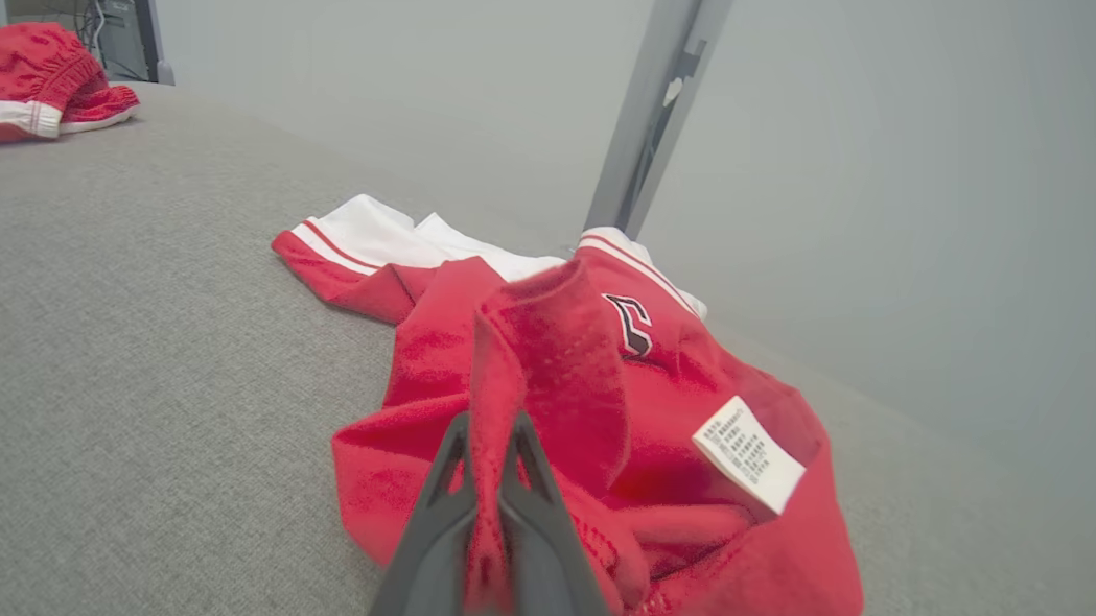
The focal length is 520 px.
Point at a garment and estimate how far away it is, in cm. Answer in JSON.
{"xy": [6, 86], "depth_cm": 34.0}
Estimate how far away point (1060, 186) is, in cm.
39.9
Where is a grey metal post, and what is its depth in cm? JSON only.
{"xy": [684, 33], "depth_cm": 50.8}
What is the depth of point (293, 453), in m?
0.191
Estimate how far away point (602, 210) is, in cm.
63.6
